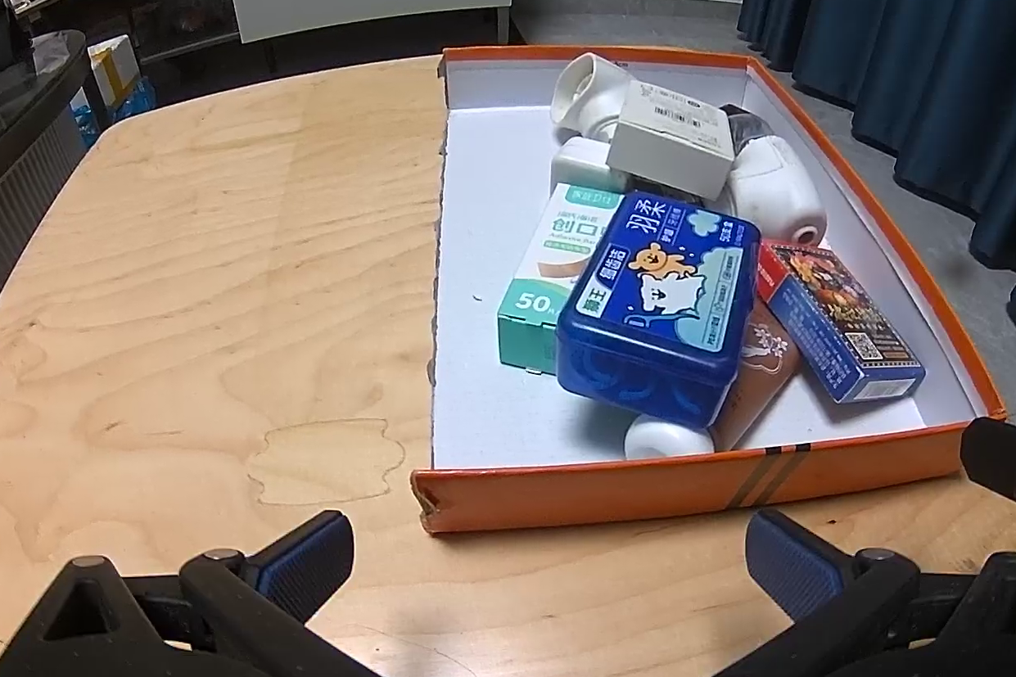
[request] What's the minimum gripper opening that fits around the blue floss-pick box at (652, 322)? Tell me briefly.
[reply] I'd estimate 2 inches.
[request] If I'm looking through this camera, how far away is the small white box at (675, 140)? Tell me briefly.
[reply] The small white box at (675, 140) sits about 11 inches away.
[request] For this image, determine the depth of the blue floss-pick box at (652, 322). Tell me briefly.
[reply] The depth is 8 inches.
